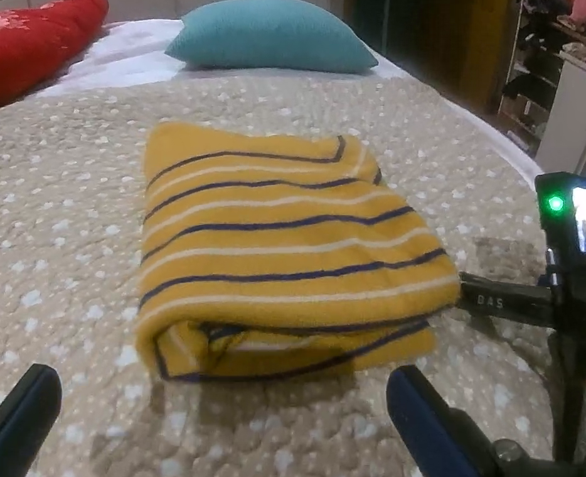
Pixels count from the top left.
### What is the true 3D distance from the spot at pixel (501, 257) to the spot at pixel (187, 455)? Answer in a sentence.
Going straight from the spot at pixel (501, 257) to the spot at pixel (187, 455) covers 37.3 centimetres.

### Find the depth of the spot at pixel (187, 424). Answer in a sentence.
Looking through the camera, the spot at pixel (187, 424) is about 22.2 centimetres away.

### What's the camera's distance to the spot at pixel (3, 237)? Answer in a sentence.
The depth of the spot at pixel (3, 237) is 33.2 centimetres.

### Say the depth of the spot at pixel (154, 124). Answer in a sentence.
The spot at pixel (154, 124) has a depth from the camera of 55.8 centimetres.

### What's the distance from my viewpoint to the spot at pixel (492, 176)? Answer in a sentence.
From the lens, the spot at pixel (492, 176) is about 51.4 centimetres away.

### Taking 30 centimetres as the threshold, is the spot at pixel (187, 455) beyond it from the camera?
No.

